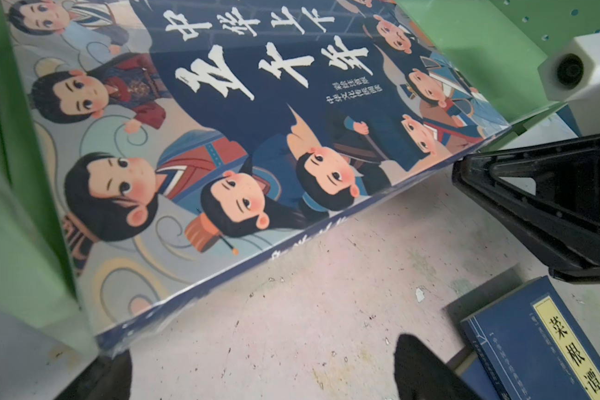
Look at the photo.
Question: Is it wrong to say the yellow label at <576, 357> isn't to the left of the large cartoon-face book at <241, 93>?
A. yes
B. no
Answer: B. no

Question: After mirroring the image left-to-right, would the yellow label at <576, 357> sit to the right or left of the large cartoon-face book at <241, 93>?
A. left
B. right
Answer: A. left

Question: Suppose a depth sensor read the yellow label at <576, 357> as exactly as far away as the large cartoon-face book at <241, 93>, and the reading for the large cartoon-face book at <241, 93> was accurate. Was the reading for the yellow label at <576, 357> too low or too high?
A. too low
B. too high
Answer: A. too low

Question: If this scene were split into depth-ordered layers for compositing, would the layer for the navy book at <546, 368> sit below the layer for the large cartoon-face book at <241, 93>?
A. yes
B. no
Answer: A. yes

